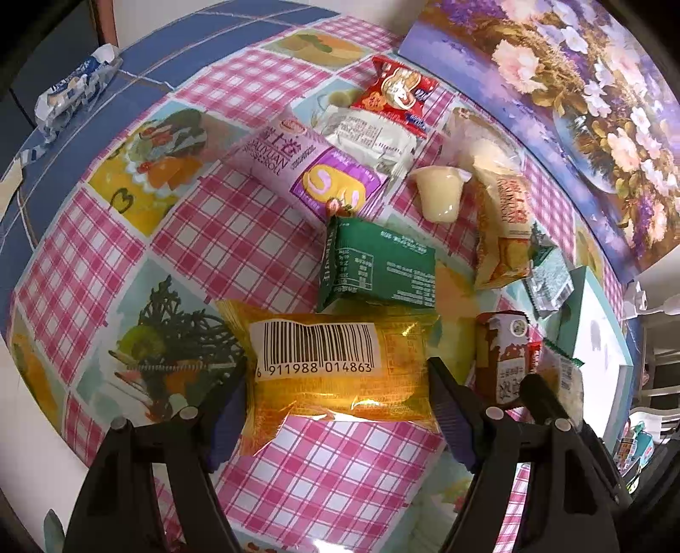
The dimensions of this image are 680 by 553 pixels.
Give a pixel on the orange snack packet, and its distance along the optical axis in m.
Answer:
(340,366), 0.092 m

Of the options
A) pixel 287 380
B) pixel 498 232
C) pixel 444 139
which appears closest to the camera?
pixel 287 380

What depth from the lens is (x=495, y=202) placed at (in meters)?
0.156

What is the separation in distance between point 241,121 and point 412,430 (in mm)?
276

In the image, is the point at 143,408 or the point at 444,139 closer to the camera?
the point at 143,408

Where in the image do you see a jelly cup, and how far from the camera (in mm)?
(440, 195), 167 mm

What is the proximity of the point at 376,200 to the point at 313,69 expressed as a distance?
0.664 feet

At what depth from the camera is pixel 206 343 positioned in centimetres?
14.0

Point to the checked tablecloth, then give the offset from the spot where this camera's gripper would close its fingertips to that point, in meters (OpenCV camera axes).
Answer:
(204, 238), offset (-0.088, -0.070, 0.022)

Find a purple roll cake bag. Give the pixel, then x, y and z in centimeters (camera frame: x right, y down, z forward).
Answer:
[310, 170], at (-1.7, -7.1, 14.0)

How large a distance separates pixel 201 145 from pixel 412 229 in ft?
0.601

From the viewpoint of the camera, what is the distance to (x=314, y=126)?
0.622 ft

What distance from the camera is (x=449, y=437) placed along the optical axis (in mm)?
76

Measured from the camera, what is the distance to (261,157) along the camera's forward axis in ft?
0.458

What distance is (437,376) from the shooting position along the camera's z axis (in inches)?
3.62

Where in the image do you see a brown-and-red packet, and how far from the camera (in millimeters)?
[503, 357], 153 millimeters

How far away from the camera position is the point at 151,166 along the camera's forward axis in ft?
0.502

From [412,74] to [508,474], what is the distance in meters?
0.279

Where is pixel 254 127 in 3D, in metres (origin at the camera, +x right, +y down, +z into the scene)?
(-0.071, -0.137, 0.178)

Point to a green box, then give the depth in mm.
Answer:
[378,268], 133 mm

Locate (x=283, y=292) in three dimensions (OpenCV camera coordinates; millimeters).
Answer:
(-34, 0, 157)

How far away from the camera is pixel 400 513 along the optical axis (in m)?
0.137

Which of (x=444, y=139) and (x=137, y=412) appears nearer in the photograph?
(x=137, y=412)
